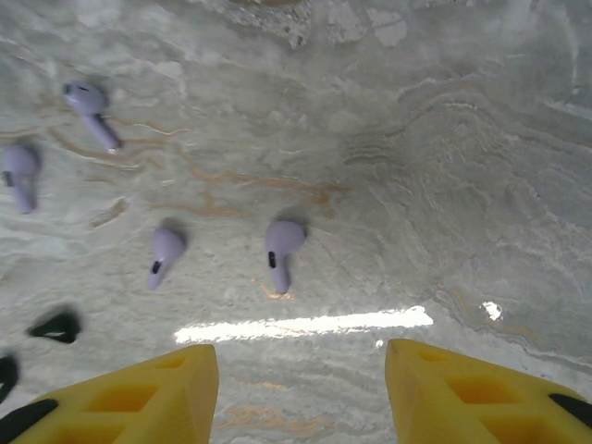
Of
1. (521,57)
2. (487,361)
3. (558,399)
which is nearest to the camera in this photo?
(558,399)

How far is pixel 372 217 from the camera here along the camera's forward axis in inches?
5.94

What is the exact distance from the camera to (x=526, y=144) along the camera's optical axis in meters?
0.135

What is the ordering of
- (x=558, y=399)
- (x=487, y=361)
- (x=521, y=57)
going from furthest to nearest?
(x=487, y=361)
(x=521, y=57)
(x=558, y=399)

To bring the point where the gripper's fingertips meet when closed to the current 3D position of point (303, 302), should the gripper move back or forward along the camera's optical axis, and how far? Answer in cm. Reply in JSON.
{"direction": "forward", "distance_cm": 7.0}

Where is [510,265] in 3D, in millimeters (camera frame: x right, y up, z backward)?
(85, -17, -144)

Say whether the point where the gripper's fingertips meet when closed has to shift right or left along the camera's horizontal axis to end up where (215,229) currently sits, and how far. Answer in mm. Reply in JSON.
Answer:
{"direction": "left", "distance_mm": 38}

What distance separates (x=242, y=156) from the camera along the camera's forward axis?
15.7 cm

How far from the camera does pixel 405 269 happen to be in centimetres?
15.2

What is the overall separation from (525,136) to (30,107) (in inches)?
8.63

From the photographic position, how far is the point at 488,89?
134 mm

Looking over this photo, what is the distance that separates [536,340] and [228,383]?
140mm

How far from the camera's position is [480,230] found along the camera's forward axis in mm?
144

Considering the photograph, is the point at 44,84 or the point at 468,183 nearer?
the point at 468,183

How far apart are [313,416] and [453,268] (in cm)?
9.7

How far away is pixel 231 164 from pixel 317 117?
42mm

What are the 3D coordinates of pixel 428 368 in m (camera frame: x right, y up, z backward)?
(0.027, -0.030, -0.074)

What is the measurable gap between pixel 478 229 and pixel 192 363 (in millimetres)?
119

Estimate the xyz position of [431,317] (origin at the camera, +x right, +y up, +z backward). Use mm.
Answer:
(57, -41, -154)

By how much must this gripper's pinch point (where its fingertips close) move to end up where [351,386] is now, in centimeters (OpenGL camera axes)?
(2.4, -4.0, -7.3)

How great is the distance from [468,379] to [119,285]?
0.165 metres

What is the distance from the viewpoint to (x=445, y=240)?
147 millimetres

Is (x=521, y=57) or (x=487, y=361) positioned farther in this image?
(x=487, y=361)

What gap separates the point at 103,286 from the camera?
18.3cm

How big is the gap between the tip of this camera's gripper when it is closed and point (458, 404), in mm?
42

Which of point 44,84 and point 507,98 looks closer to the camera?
point 507,98

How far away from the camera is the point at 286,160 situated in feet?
0.504
